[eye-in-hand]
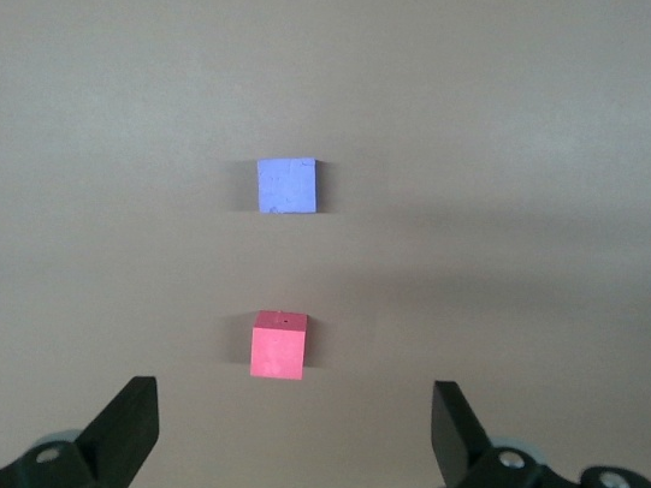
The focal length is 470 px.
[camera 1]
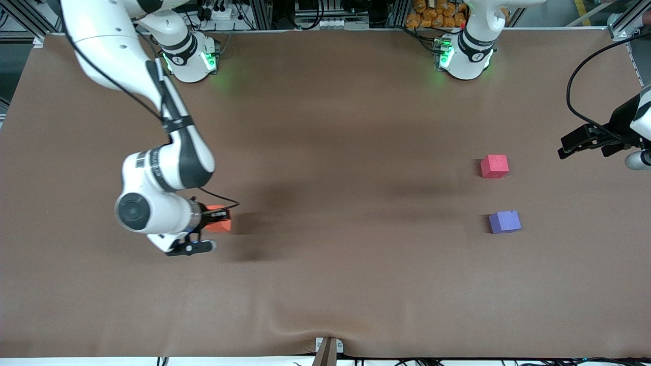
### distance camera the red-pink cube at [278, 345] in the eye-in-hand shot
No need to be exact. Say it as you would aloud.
Fifty-four centimetres

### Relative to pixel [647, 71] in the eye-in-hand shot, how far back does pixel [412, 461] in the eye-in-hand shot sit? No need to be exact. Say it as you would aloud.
Nine centimetres

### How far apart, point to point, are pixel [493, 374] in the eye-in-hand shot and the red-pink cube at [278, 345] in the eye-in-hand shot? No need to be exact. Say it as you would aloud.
Twenty-eight centimetres

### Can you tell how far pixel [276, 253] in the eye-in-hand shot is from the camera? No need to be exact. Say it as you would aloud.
Fifty-eight centimetres

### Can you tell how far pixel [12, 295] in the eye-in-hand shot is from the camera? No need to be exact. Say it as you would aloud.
Fifty-eight centimetres

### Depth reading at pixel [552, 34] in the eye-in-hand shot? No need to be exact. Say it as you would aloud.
Fifty-three centimetres

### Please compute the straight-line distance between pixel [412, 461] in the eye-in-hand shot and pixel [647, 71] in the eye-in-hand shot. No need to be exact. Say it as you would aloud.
Fifty-seven centimetres

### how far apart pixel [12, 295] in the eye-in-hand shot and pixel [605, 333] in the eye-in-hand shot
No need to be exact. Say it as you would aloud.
Seventy-six centimetres

